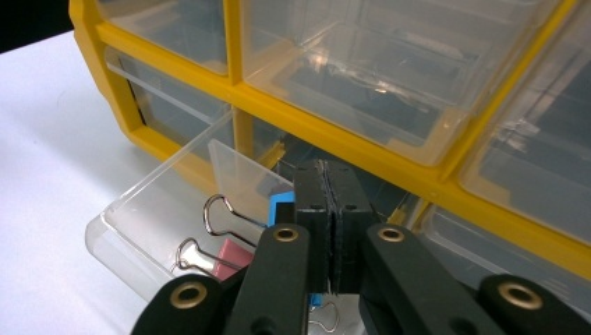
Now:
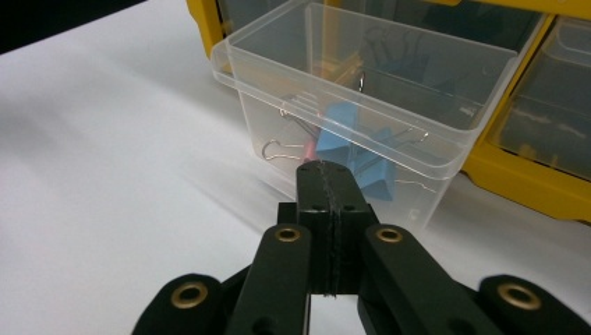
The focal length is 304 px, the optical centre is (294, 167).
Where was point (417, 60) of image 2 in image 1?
hidden
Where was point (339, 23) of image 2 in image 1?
[242, 165]
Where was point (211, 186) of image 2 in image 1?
[110, 305]
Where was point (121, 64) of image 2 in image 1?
[21, 124]
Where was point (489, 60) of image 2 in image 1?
hidden
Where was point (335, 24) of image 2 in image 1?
[238, 164]
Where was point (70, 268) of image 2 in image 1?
out of view
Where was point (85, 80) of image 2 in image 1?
out of view
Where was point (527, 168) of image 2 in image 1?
hidden
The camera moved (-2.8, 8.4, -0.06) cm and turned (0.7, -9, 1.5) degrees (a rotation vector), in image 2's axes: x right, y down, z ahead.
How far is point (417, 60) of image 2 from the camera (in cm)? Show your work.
Match in image 1: hidden, so can't triangulate
Estimated depth ≈ 16.2 cm
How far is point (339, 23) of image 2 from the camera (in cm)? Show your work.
Match in image 1: (242, 165)
Lens distortion: small
With the camera's turn undone = (242, 165) rotated by (-0.7, 9, -1.5) degrees = (290, 169)
Shift in y = 169 - 23 = 146 px
Pixels from centre = 169 - 167 = 2 px
Depth = (focal length × move down - pixels from centre × move ahead) / shift = (304 × 8.4 - 2 × (-0.06)) / 146 = (2553.6 - (-0.12)) / 146 = 2553.72 / 146 = 17.5 cm
